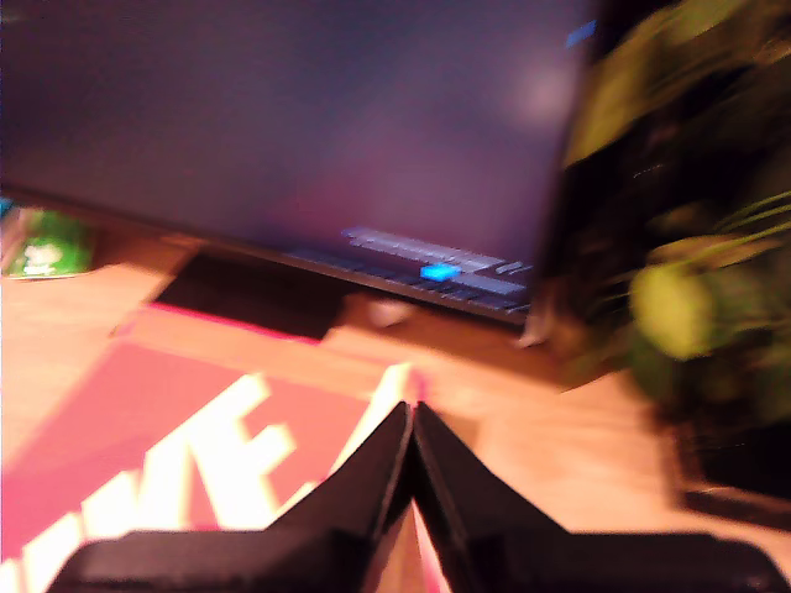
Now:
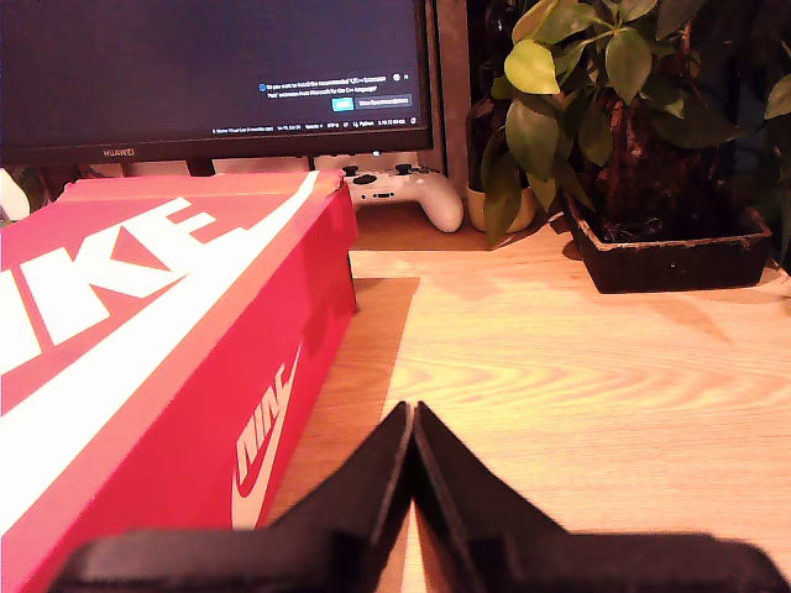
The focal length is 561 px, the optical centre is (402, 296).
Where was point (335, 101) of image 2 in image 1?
[425, 270]
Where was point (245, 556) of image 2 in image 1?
on the gripper
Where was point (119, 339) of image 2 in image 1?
out of view
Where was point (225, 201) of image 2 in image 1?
[292, 405]
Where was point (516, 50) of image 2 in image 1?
[652, 277]
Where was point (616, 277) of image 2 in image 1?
[697, 507]
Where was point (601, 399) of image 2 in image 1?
out of view
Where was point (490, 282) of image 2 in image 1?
[557, 454]
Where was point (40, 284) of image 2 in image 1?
hidden
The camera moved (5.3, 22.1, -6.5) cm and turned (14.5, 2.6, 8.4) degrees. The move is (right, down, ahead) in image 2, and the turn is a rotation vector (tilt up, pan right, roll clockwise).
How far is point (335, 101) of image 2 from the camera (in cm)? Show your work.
In image 1: (425, 270)
Lens distortion: small
Without the rotation = (425, 270) rotated by (-14.5, -2.6, -8.4) degrees = (406, 412)
Disparity in y = 412 - 101 = 311 px
Pixels from centre = 412 - 296 = 116 px
Depth = (focal length × move down - pixels from centre × move ahead) / disparity = (561 × 22.1 - 116 × (-6.5)) / 311 = (12398.1 - (-754)) / 311 = 13152.1 / 311 = 42.3 cm
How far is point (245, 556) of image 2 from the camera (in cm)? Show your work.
In image 1: it moves with the camera, so can't triangulate
Estimated depth ≈ 5.4 cm
